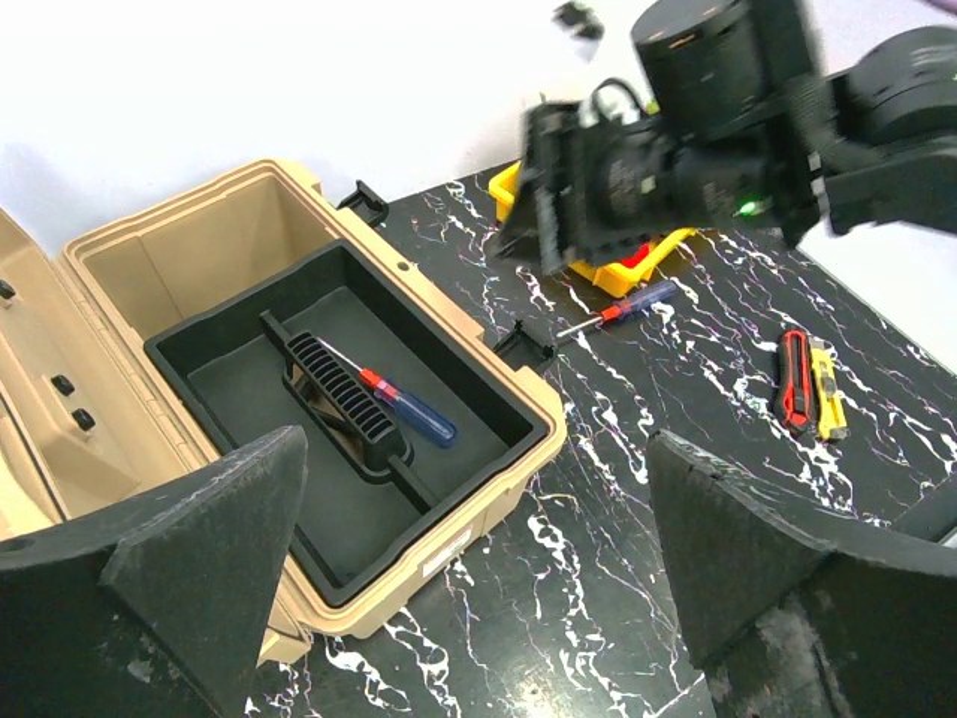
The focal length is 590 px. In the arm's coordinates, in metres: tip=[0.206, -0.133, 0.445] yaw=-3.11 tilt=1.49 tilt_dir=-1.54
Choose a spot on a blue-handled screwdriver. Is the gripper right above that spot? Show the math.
Blue-handled screwdriver: pixel (413, 412)
Where the gripper would land: (447, 680)
Error right in the image: about -0.039 m
Error up in the image: about 0.185 m
Image right, in the arm's axes = (cos(yaw), sin(yaw)) = (cos(-3.11), sin(-3.11)) = (-1.000, -0.032)
Image up, in the arm's axes = (-sin(yaw), cos(yaw)) = (0.032, -1.000)
Move = error right * image right + error up * image up = -0.039 * (-1.000, -0.032) + 0.185 * (0.032, -1.000) = (0.045, -0.184) m
New position = tip + move = (0.206, -0.133) + (0.045, -0.184) = (0.251, -0.317) m
Length of the move = sqrt(0.045^2 + (-0.184)^2) = 0.189 m
Lined up (within 0.02 m)? 0.189 >= 0.02, so no
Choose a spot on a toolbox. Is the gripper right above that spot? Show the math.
Toolbox: pixel (151, 343)
Where the gripper would land: (447, 680)
Error right in the image: about -0.258 m
Error up in the image: about 0.221 m
Image right, in the arm's axes = (cos(yaw), sin(yaw)) = (cos(-3.11), sin(-3.11)) = (-1.000, -0.032)
Image up, in the arm's axes = (-sin(yaw), cos(yaw)) = (0.032, -1.000)
Move = error right * image right + error up * image up = -0.258 * (-1.000, -0.032) + 0.221 * (0.032, -1.000) = (0.265, -0.213) m
New position = tip + move = (0.206, -0.133) + (0.265, -0.213) = (0.471, -0.346) m
Length of the move = sqrt(0.265^2 + (-0.213)^2) = 0.340 m
Lined up (within 0.02 m)? 0.340 >= 0.02, so no
